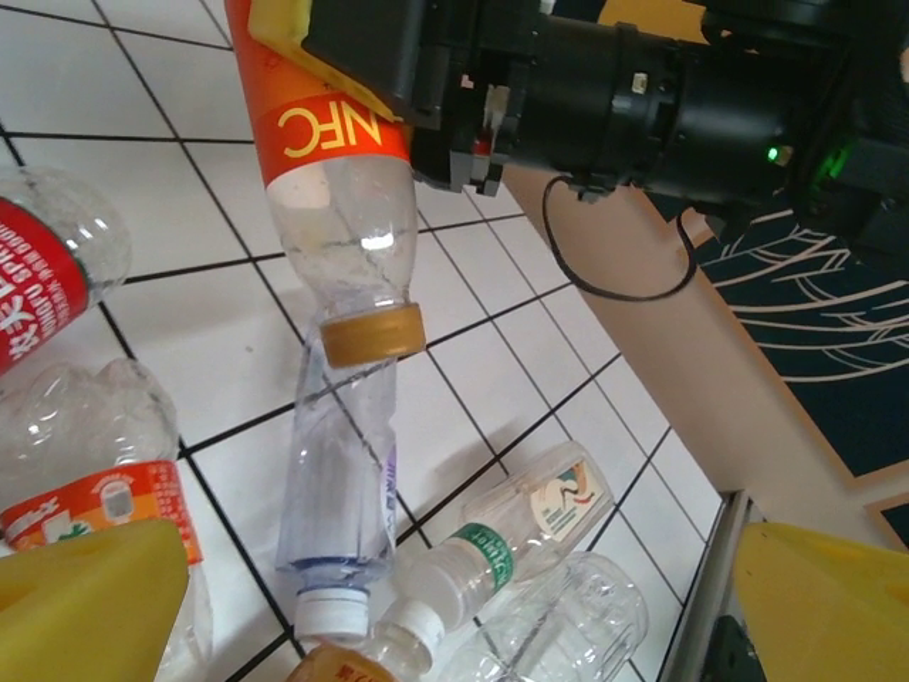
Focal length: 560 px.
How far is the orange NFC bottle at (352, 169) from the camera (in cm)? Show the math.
Physical span ≈ 5.3 cm
Opposite edges: (266, 188), (408, 157)
Span in pixels = √((408 - 266)² + (188 - 157)²) = 145 px
Distance = focal length × physical span / span in pixels = 560 × 5.3 / 145 = 20.5 cm
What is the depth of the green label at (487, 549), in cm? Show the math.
Physical span ≈ 3.7 cm
Opposite edges: (468, 524), (509, 578)
Span in pixels = √((509 - 468)² + (578 - 524)²) = 68 px
Distance = focal length × physical span / span in pixels = 560 × 3.7 / 68 = 30.5 cm
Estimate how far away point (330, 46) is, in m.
0.174
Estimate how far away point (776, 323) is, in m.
0.618
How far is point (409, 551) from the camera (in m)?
0.331
